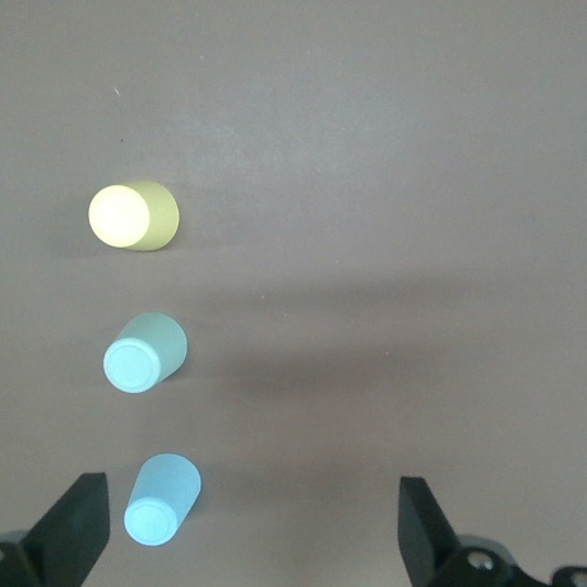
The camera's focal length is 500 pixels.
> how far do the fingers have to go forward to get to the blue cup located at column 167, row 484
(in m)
0.352 metres
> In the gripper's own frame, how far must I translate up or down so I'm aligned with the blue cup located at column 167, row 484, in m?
down: 0.173 metres
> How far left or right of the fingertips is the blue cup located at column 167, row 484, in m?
left: 0.120 metres
